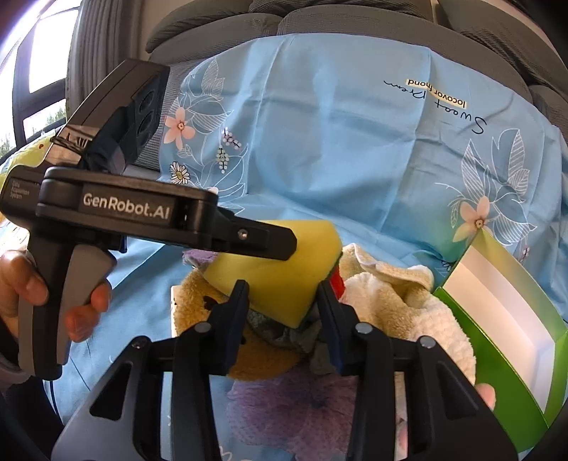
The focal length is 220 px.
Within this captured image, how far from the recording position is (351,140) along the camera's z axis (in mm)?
293

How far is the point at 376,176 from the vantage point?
0.927 ft

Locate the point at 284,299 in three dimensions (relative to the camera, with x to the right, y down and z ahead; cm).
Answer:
(-0.1, 3.8, 11.8)

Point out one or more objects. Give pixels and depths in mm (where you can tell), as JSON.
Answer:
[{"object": "sponge", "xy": [284, 269], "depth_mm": 121}, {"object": "open green box", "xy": [497, 354]}, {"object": "crumpled grey-green cloth", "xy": [280, 331], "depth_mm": 144}, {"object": "cream towel", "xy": [390, 301], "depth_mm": 149}]

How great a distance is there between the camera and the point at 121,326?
0.17 meters

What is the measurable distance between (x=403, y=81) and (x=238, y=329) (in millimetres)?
367

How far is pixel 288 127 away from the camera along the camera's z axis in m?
0.34

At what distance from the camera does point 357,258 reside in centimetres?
22.6

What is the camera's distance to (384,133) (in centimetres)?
26.2

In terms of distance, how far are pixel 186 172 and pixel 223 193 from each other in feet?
0.37

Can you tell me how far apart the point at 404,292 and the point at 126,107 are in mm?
226

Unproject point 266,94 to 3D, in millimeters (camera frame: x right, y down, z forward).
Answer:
(-33, -244, 333)

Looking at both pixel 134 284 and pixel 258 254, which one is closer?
pixel 258 254

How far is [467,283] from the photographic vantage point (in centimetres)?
23.2

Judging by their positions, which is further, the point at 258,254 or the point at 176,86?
the point at 176,86

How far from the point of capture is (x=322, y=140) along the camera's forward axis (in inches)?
12.60

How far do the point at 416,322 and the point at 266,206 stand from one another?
12.37 inches

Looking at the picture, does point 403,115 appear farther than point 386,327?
Yes
